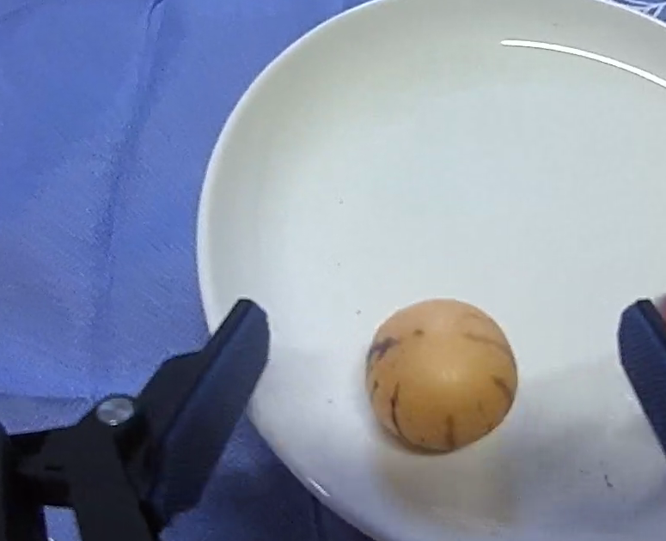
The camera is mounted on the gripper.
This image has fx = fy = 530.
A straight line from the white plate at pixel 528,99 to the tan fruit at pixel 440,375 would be 0.147 metres long.
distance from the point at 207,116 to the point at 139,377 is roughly 0.117 metres
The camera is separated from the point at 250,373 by 0.112 metres.
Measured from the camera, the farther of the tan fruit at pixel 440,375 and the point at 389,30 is the point at 389,30.
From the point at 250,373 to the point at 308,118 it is 0.119 metres.
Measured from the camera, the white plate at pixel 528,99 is 0.214 metres away.
